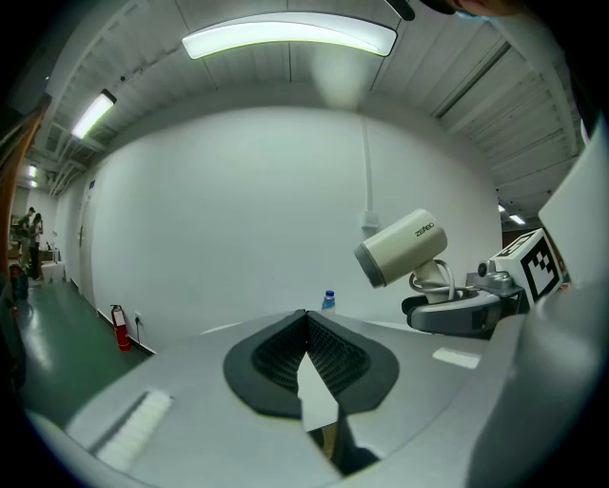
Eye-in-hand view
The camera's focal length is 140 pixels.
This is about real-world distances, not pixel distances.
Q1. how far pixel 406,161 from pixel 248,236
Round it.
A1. 1.25 m

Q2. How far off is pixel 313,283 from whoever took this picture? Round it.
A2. 0.81 m

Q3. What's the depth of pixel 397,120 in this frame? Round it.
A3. 0.90 m

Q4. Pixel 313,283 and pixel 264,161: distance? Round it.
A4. 0.83 m

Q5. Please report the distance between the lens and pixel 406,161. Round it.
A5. 0.87 m

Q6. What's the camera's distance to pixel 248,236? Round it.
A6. 0.82 m

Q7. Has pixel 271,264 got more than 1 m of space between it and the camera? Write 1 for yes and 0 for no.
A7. 0

